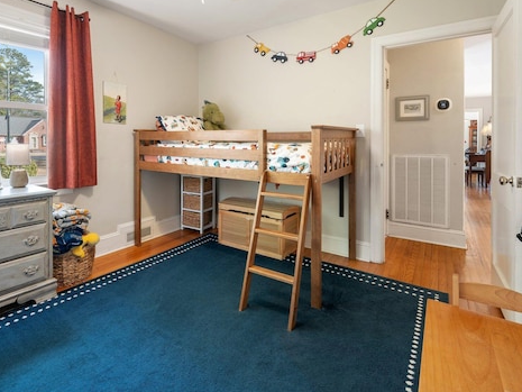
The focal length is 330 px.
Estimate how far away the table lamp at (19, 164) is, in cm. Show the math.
Edges: (16, 140), (16, 188)
Actual span ≈ 34.0 cm
Span in pixels = 188 - 140 = 48 px
Depth = focal length × actual span / span in pixels = 330 × 34.0 / 48 = 233.8 cm
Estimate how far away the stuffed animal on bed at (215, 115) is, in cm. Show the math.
Edges: (207, 100), (207, 130)
Actual span ≈ 35.7 cm
Span in pixels = 130 - 100 = 30 px
Depth = focal length × actual span / span in pixels = 330 × 35.7 / 30 = 392.7 cm
